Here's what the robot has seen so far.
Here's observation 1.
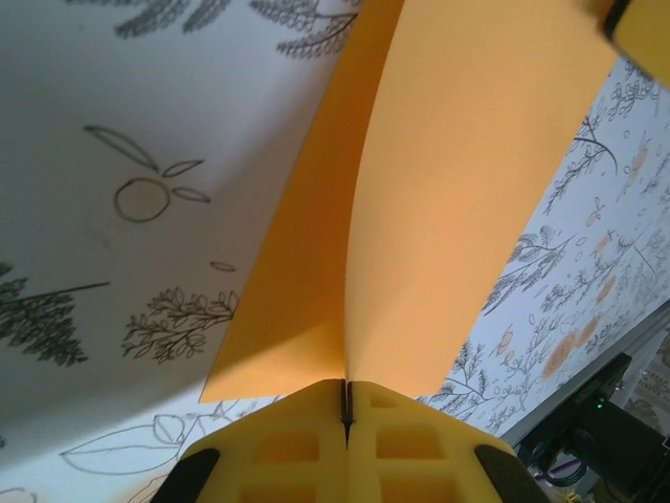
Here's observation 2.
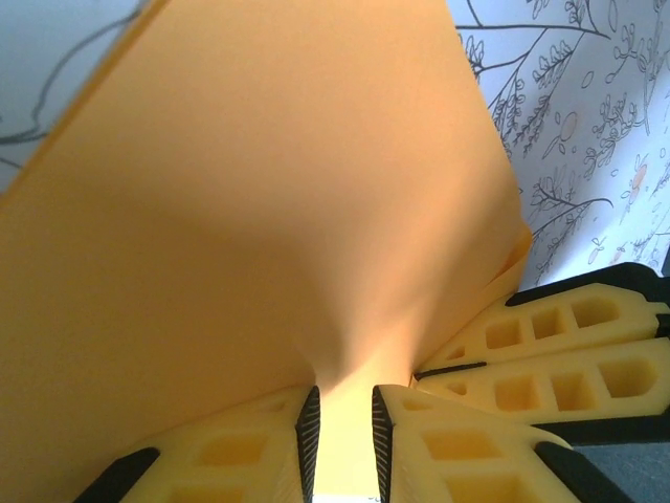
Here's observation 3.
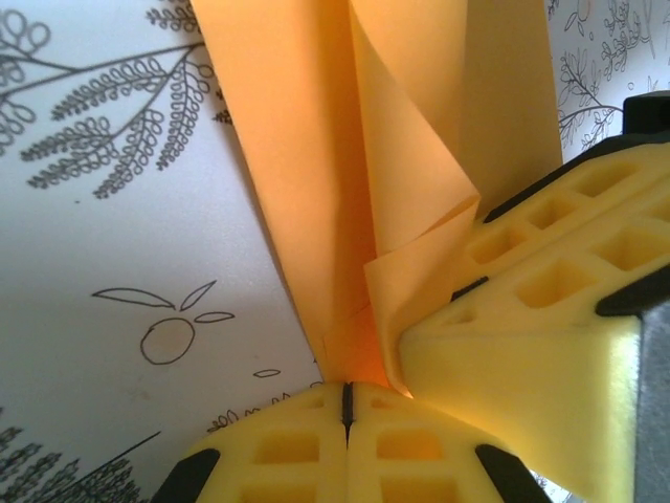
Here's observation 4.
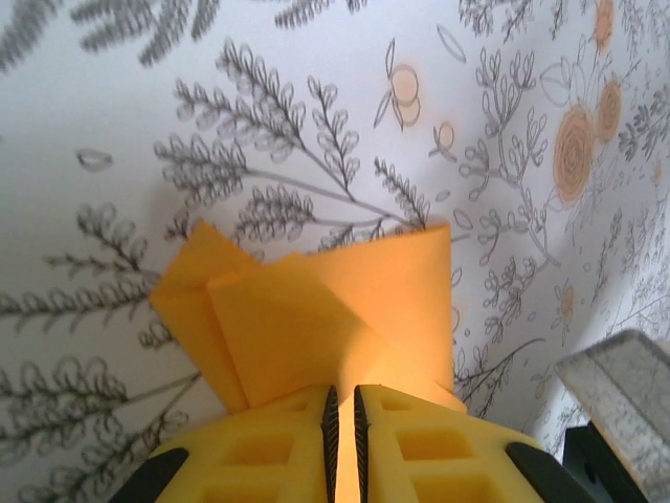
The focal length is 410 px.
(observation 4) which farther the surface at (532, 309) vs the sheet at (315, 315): The surface at (532, 309)
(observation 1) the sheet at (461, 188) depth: 11.6cm
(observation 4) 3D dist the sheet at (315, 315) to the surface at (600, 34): 17.1cm
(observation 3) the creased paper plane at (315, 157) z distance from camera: 7.4cm
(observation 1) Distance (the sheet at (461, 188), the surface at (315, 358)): 6.3cm
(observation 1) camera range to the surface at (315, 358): 11.3cm
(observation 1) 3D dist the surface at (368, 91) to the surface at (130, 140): 4.7cm
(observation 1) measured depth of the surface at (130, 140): 6.4cm
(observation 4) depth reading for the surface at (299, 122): 7.9cm
